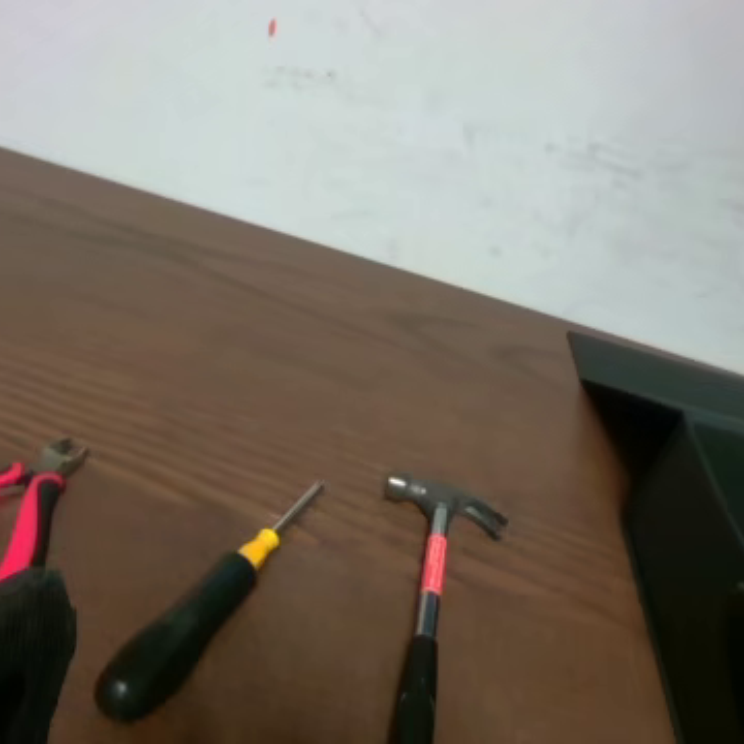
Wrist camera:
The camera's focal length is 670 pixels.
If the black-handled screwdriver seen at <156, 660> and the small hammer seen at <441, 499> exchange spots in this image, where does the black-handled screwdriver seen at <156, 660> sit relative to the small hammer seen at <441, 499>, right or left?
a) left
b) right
b)
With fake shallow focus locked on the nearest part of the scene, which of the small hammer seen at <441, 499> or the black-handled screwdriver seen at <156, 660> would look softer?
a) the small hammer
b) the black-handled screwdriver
a)
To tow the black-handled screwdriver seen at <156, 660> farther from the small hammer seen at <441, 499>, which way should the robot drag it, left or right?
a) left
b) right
a)
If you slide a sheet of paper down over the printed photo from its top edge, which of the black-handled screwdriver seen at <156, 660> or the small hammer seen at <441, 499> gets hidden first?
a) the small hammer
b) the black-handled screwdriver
a)
